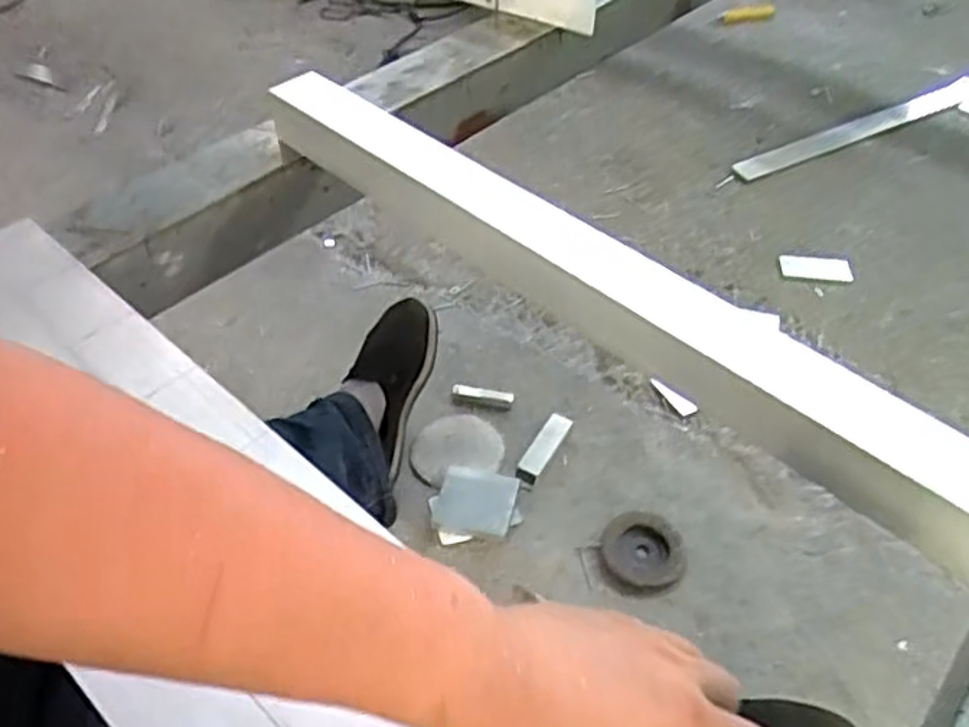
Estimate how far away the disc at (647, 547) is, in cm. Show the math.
Opposite edges: (598, 552), (684, 552)
Physical size ~ 9.9 cm
Apparent size = 684 - 598 = 86 px
Focal length ~ 820 px
Depth = focal length * physical size / apparent size = 820 * 9.9 / 86 = 94.4 cm
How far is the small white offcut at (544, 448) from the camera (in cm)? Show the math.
Opposite edges: (565, 416), (523, 481)
Physical size ~ 9.9 cm
Apparent size = sqrt((565 - 523)**2 + (481 - 416)**2) = 77 px
Depth = focal length * physical size / apparent size = 820 * 9.9 / 77 = 105.4 cm
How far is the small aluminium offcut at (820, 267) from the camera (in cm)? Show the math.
Opposite edges: (779, 266), (852, 272)
Physical size ~ 12.0 cm
Apparent size = sqrt((852 - 779)**2 + (272 - 266)**2) = 73 px
Depth = focal length * physical size / apparent size = 820 * 12.0 / 73 = 134.8 cm
